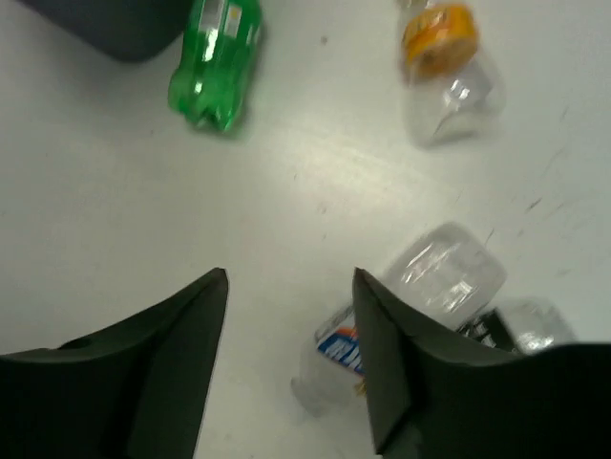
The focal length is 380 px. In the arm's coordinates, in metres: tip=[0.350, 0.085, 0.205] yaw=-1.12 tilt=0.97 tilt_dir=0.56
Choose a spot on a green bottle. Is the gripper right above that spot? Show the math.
Green bottle: at (208, 83)
Spot straight below the gripper: (332, 269)
Offset right in the picture ≈ -0.098 m
Offset up in the picture ≈ 0.152 m
Picture right, in the arm's axes = (cos(yaw), sin(yaw)) = (cos(-1.12), sin(-1.12)) = (0.436, -0.900)
Picture up, in the arm's axes = (-sin(yaw), cos(yaw)) = (0.900, 0.436)
Move = offset right × picture right + offset up × picture up = -0.098 × (0.436, -0.900) + 0.152 × (0.900, 0.436) = (0.094, 0.154) m
Goal = tip + move = (0.350, 0.085) + (0.094, 0.154) = (0.444, 0.239) m
Length of the move = √(0.094² + 0.154²) = 0.180 m
Lined up (within 0.02 m)? 0.180 ≥ 0.02, so no
